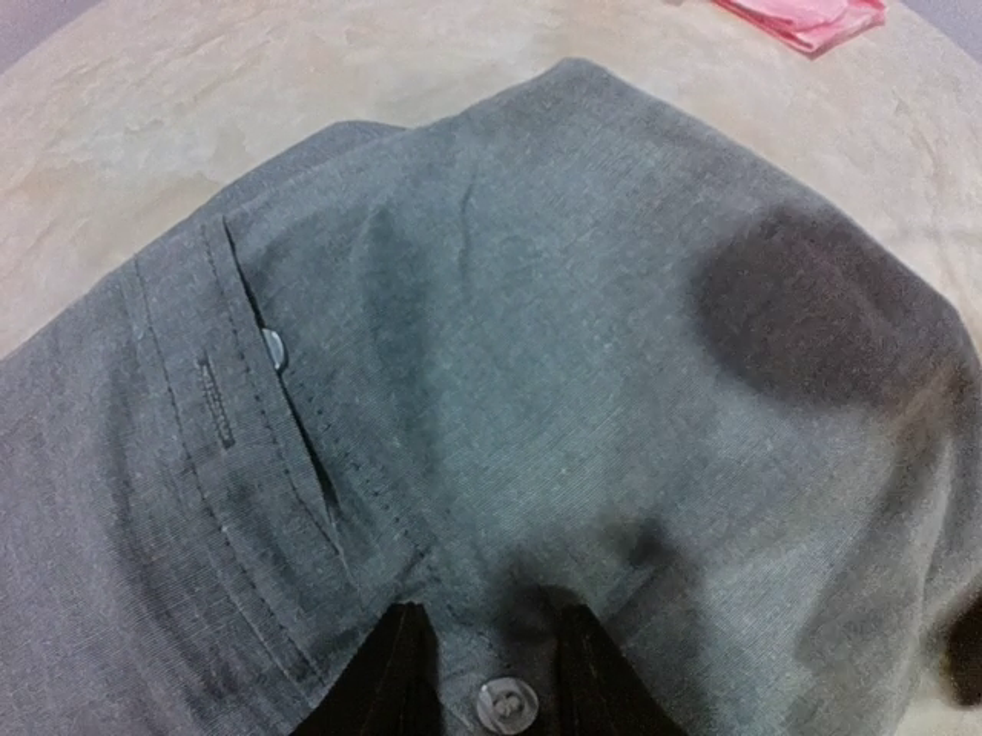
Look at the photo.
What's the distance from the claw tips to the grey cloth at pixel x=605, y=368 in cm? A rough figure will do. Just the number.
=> 6
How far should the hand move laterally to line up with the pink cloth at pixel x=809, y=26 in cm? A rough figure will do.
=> 17 right
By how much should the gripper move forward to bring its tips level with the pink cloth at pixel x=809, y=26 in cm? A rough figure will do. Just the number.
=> 19
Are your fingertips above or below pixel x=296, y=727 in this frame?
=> above
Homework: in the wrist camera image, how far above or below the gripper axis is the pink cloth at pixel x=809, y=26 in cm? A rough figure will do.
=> 16 up
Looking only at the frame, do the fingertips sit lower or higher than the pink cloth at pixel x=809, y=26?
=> lower
